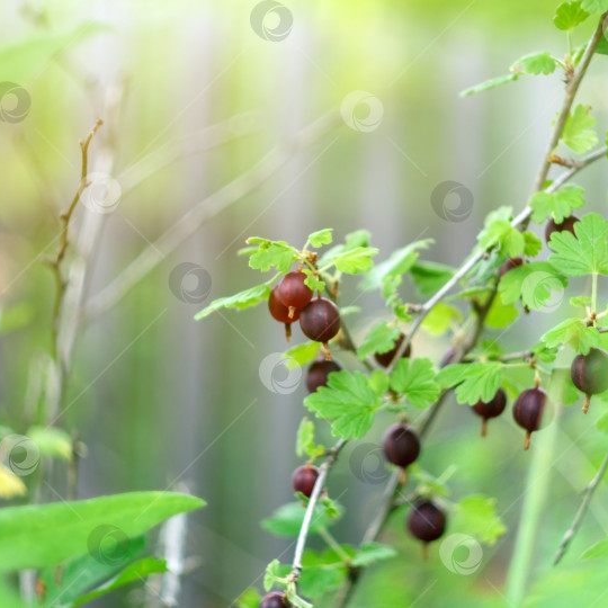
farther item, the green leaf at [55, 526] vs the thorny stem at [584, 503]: the thorny stem
